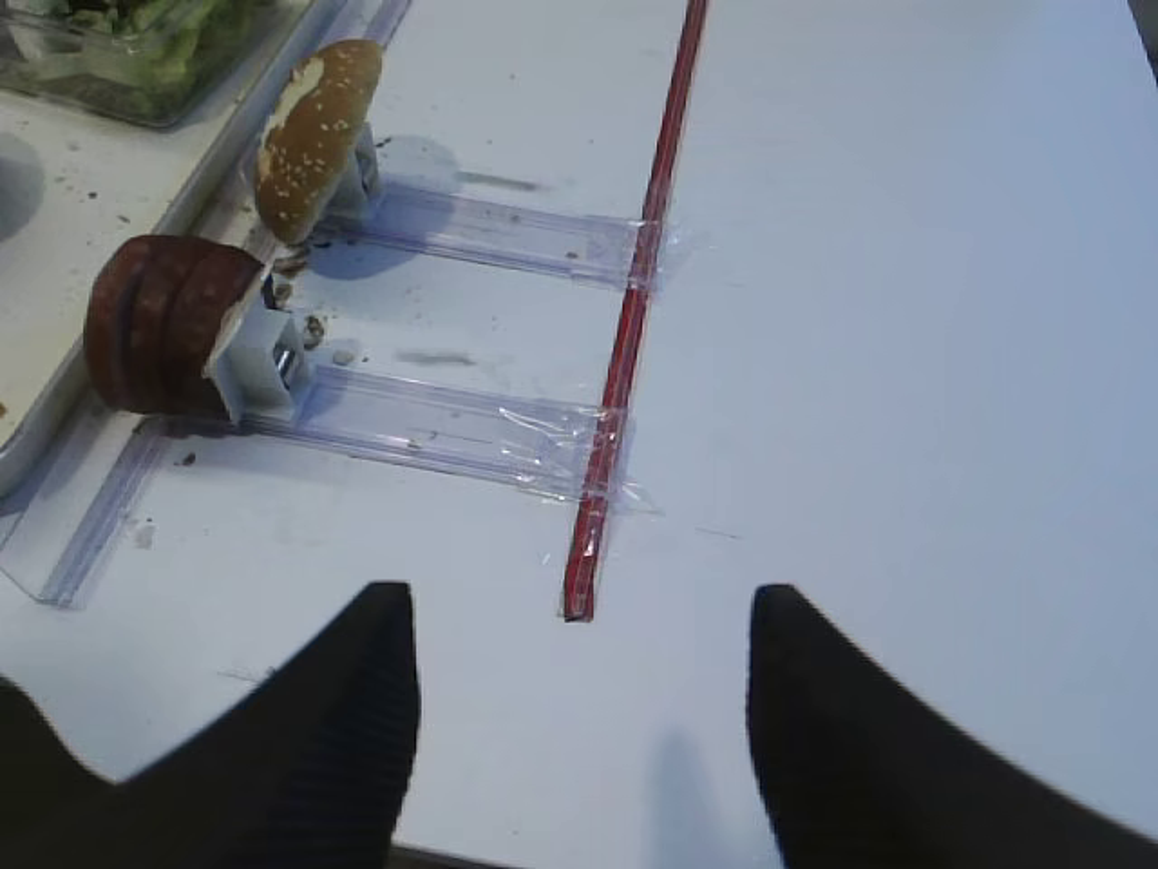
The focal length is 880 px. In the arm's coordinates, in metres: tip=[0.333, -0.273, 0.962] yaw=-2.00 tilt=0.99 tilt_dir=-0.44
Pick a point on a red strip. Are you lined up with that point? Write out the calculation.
Red strip: at (628, 335)
Going straight down, the gripper lands at: (568, 855)
Gap right in the image: about 0.023 m
Gap up in the image: about 0.197 m
Image right, in the arm's axes = (cos(yaw), sin(yaw)) = (cos(-2.00), sin(-2.00)) = (-0.416, -0.909)
Image up, in the arm's axes = (-sin(yaw), cos(yaw)) = (0.909, -0.416)
Move = gap right * image right + gap up * image up = 0.023 * (-0.416, -0.909) + 0.197 * (0.909, -0.416) = (0.170, -0.103) m
New position = tip + move = (0.333, -0.273) + (0.170, -0.103) = (0.503, -0.376) m
Distance to move = sqrt(0.170^2 + (-0.103)^2) = 0.199 m
Lined up (within 0.02 m)? 0.199 >= 0.02, so no
